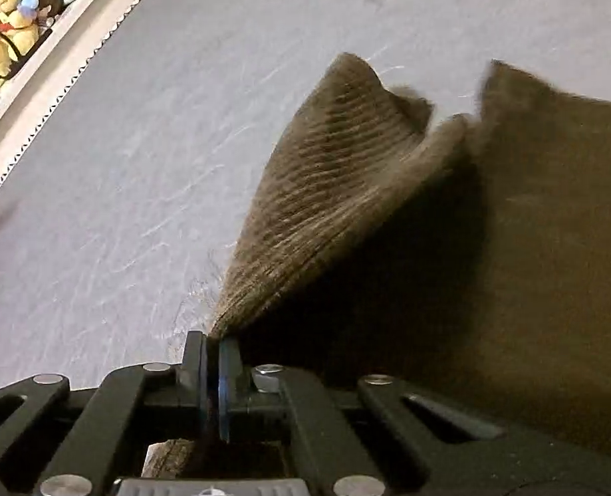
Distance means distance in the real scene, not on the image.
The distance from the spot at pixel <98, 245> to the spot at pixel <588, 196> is 55.1 cm.
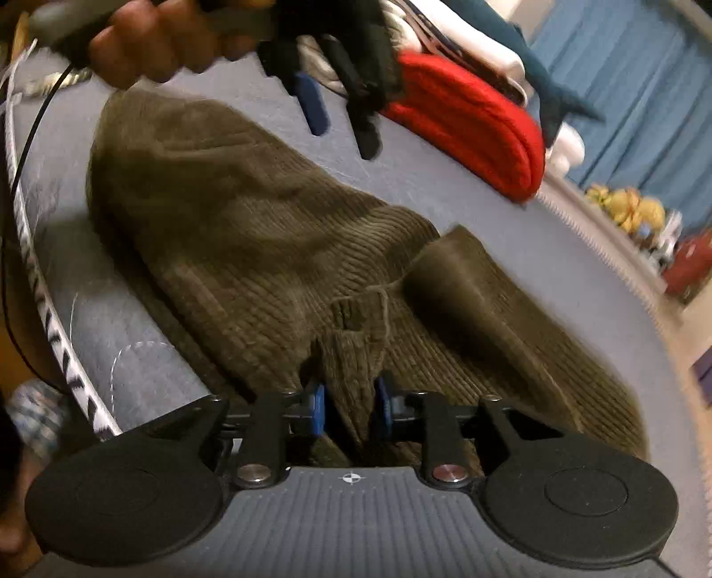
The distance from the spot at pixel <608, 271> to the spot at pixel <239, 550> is 147.6 cm.
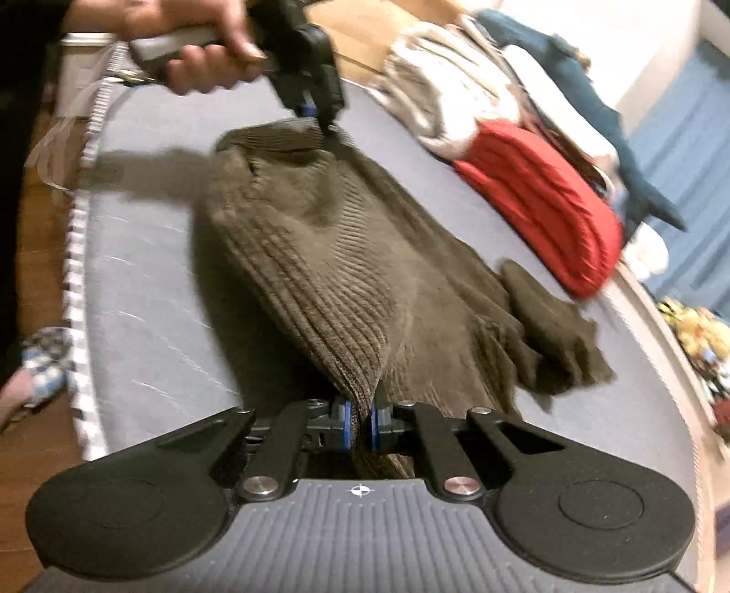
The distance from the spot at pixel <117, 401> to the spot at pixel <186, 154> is 32.9 cm.
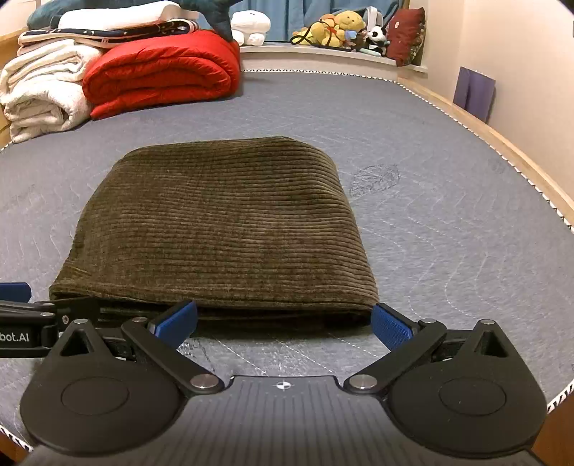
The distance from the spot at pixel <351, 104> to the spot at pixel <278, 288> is 80.0 cm.
